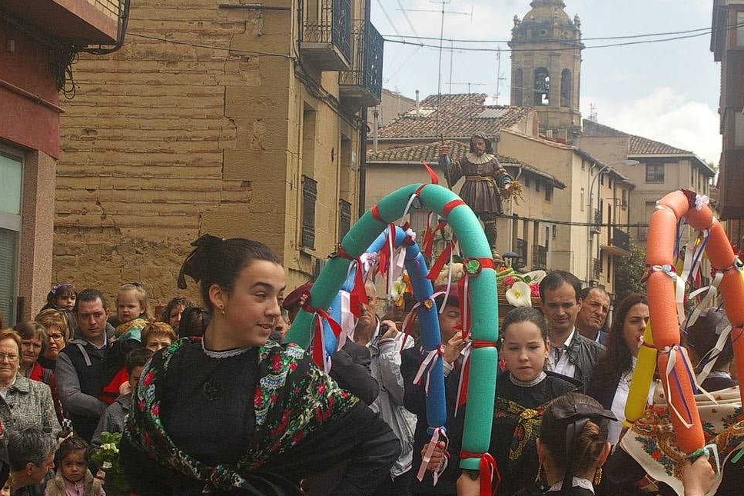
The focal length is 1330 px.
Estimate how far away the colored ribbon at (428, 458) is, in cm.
677.0
